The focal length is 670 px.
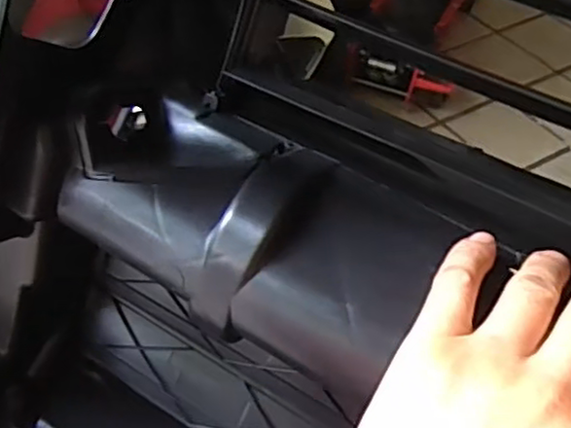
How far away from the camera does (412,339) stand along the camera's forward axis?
29.0 cm

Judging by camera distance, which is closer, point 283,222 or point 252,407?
point 283,222

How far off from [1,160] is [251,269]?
144 mm

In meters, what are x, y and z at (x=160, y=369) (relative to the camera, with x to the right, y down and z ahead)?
(-0.092, 0.113, 0.482)

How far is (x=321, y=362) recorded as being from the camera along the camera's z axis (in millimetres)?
321

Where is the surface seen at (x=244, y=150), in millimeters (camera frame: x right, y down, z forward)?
(-23, -35, 363)

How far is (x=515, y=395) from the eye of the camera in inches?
10.24

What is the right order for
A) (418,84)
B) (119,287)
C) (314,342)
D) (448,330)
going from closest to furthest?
(448,330) → (314,342) → (119,287) → (418,84)

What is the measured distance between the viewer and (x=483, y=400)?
26.1cm

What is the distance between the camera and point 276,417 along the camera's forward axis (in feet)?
1.52

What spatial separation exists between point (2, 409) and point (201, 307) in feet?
0.75

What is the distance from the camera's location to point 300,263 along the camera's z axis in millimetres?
318

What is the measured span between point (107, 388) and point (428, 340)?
1.038 feet

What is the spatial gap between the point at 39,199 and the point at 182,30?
14.8 cm

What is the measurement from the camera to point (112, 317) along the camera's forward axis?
19.71 inches

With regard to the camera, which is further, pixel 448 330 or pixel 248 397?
pixel 248 397

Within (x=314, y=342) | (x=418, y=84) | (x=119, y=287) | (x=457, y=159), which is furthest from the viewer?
(x=418, y=84)

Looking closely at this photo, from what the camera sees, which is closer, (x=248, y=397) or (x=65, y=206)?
(x=65, y=206)

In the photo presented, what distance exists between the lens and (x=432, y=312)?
29.3 centimetres

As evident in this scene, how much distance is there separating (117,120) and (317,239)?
0.13 meters

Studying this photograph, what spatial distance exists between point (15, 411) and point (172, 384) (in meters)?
0.12

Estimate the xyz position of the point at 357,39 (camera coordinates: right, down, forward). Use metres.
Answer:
(0.167, -0.419, 1.615)

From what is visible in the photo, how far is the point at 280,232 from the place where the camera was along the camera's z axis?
32.1cm
